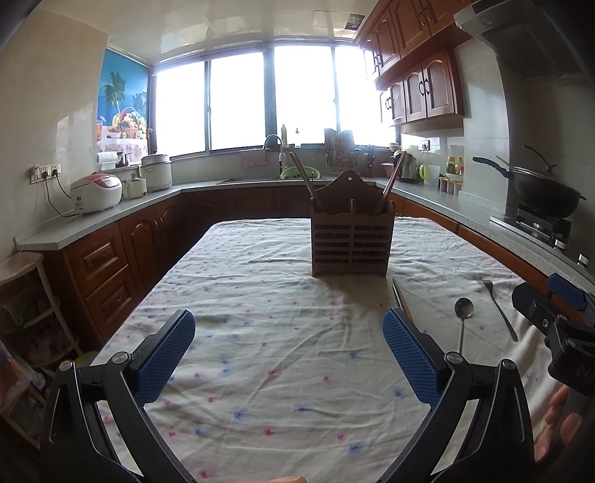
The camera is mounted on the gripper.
distance between the rice cooker seen at (x=97, y=191) and the U-shaped kitchen counter seen at (x=112, y=219): 254 mm
the table seen at (x=260, y=297) range from camera: 351 mm
the metal spoon seen at (x=462, y=323)–the table seen at (x=260, y=297) distance: 313 mm
farther-by the spot at (x=418, y=151) vs the U-shaped kitchen counter seen at (x=112, y=219): 846 mm
viewer distance to the metal spoon seen at (x=462, y=323): 243 mm
estimated depth of the rice cooker seen at (x=97, y=191): 894 mm
nearest to cam (the slatted wooden utensil holder seen at (x=351, y=243)|the spot at (x=413, y=405)): The spot at (x=413, y=405)
sensor-to-spot at (x=322, y=387) distance: 194 mm
